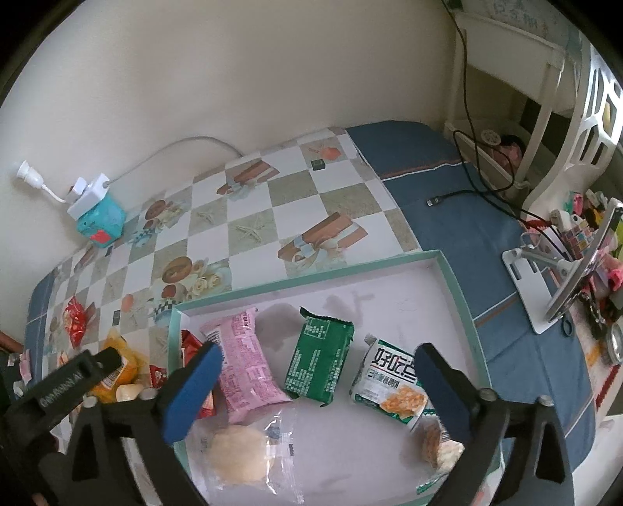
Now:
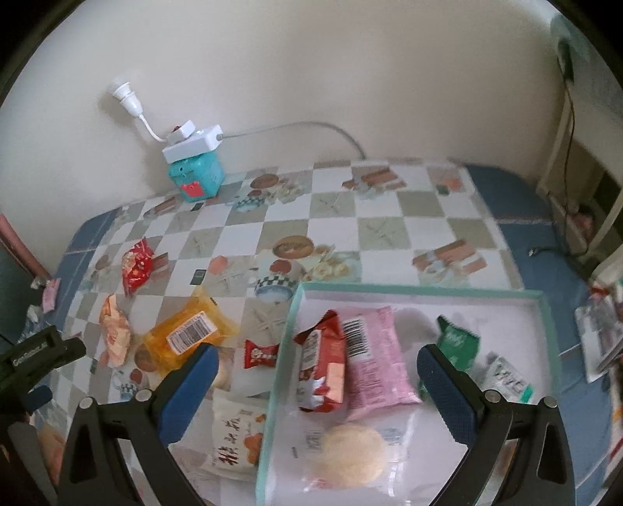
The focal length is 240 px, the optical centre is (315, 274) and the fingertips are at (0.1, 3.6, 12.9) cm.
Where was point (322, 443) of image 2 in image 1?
[209, 446]
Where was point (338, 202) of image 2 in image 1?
[211, 211]
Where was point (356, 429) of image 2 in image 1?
[236, 431]
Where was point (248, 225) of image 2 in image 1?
[144, 259]
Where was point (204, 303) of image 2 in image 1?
[116, 342]
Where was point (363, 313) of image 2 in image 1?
[221, 323]
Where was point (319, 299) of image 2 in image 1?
[197, 315]
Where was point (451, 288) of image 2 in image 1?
[320, 271]
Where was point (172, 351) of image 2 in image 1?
[105, 388]
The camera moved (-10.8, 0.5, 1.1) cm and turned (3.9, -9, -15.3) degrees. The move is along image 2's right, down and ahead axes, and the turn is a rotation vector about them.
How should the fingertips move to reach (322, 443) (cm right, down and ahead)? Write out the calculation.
Same point in image 1: (209, 446)
Lens distortion: too large to triangulate
Depth by eye ≈ 14.5 cm
Right of the camera ≈ 0.5 cm
Down from the camera ≈ 12.5 cm
Offset = (right, down, depth) − fingertips = (0.5, 12.5, 14.5) − (0.1, 3.6, 12.9) = (0.4, 8.9, 1.6) cm
Between the fingers? no
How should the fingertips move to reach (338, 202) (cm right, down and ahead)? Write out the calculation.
Same point in image 1: (211, 211)
Lens distortion: too large to triangulate
Depth by eye ≈ 34.4 cm
Right of the camera ≈ 3.3 cm
Down from the camera ≈ -10.7 cm
Offset = (right, down, depth) − fingertips = (3.3, -10.7, 34.4) − (0.1, 3.6, 12.9) = (3.2, -14.3, 21.5) cm
Between the fingers? no
